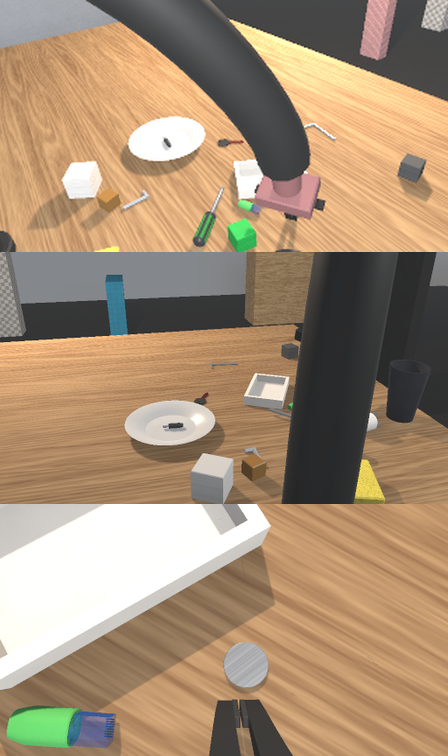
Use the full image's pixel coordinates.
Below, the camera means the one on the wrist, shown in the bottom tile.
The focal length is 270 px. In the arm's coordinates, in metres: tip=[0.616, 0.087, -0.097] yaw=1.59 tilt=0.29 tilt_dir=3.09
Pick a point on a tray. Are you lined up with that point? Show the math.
Tray: pixel (80, 535)
Going straight down, the gripper lands at: (238, 703)
Error right in the picture ~ -0.072 m
Error up in the picture ~ 0.076 m
Picture right, in the arm's axes = (cos(yaw), sin(yaw)) = (cos(1.59), sin(1.59)) = (-0.019, 1.000)
Picture up, in the arm's axes = (-sin(yaw), cos(yaw)) = (-1.000, -0.019)
Move = error right * picture right + error up * picture up = -0.072 * (-0.019, 1.000) + 0.076 * (-1.000, -0.019) = (-0.075, -0.073) m
Target = tip + move = (0.616, 0.087) + (-0.075, -0.073) = (0.541, 0.014) m
Distance to move = sqrt((-0.075)**2 + (-0.073)**2) = 0.105 m
Lined up (within 0.02 m)? 0.105 >= 0.02, so no
